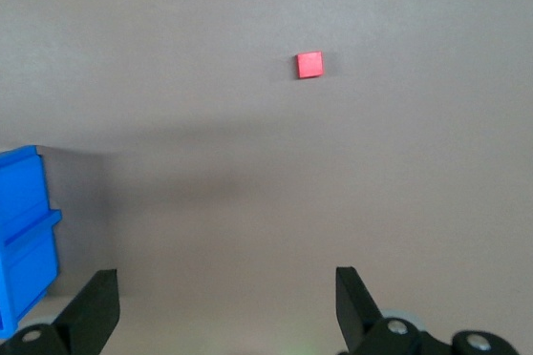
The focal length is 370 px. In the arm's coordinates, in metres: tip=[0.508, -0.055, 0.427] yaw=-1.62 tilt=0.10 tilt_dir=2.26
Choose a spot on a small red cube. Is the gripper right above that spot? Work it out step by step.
Small red cube: at (309, 62)
Where the gripper would land: (263, 128)
Offset right in the picture ≈ 0.067 m
Offset up in the picture ≈ 0.101 m
Picture right, in the arm's axes = (cos(yaw), sin(yaw)) = (cos(-1.62), sin(-1.62)) = (-0.049, -0.999)
Picture up, in the arm's axes = (-sin(yaw), cos(yaw)) = (0.999, -0.049)
Move = offset right × picture right + offset up × picture up = 0.067 × (-0.049, -0.999) + 0.101 × (0.999, -0.049) = (0.098, -0.072) m
New position = tip + move = (0.508, -0.055) + (0.098, -0.072) = (0.606, -0.127) m
Distance to move = √(0.098² + (-0.072)²) = 0.122 m
Lined up (within 0.02 m)? 0.122 ≥ 0.02, so no
